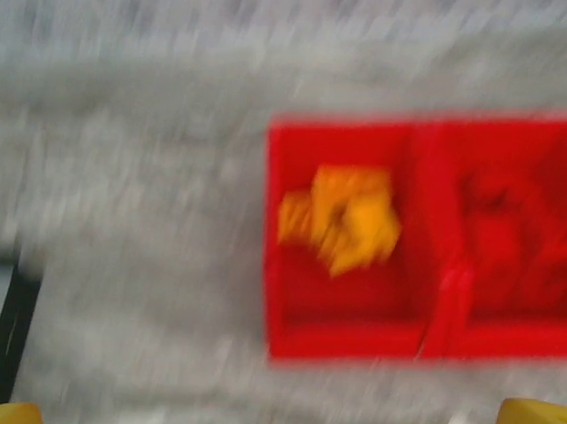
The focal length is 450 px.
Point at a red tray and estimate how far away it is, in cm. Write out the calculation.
Position in the image: (503, 268)
Edges: (443, 118), (444, 357)
Apparent size = √((444 − 443)² + (357 − 118)²) = 239 px
Physical size ≈ 18.0 cm
Depth = focal length × physical size / apparent size = 450 × 18.0 / 239 = 33.9 cm
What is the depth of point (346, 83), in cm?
48.2
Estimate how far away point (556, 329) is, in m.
0.296
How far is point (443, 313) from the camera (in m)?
0.293
